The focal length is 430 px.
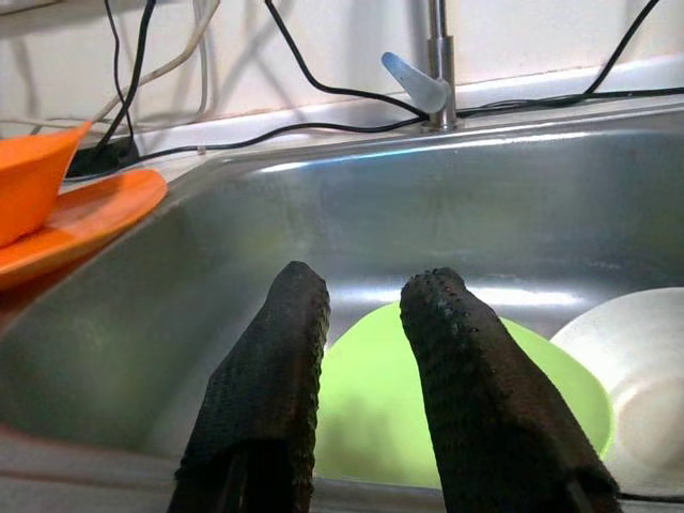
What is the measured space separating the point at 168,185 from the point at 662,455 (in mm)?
456

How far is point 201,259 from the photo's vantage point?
40.2cm

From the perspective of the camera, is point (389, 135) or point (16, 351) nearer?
point (16, 351)

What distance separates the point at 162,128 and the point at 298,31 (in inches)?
9.06

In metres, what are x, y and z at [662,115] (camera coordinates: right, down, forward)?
(0.274, -0.113, 0.368)

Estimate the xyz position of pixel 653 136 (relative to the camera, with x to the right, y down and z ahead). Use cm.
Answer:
(25.7, -9.2, 35.5)

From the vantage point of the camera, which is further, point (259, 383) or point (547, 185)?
point (547, 185)

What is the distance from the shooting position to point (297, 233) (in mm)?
465

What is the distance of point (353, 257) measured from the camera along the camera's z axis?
477 millimetres

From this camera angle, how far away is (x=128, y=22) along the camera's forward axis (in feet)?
1.696

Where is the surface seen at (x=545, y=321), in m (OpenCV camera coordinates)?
(0.195, 0.072, 0.413)

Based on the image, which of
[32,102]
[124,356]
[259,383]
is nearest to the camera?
[259,383]

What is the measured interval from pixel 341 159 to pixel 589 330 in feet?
0.904

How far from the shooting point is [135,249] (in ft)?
1.061

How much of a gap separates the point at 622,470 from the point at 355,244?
299mm

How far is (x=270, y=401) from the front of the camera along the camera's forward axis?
60 mm

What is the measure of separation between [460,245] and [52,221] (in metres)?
0.367

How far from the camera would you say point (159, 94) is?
557 millimetres

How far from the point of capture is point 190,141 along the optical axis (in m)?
0.566

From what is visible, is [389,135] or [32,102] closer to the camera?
[389,135]

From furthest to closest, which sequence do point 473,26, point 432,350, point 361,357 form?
point 473,26
point 361,357
point 432,350

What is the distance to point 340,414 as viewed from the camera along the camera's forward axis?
0.344 metres

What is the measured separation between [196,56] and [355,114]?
212 millimetres
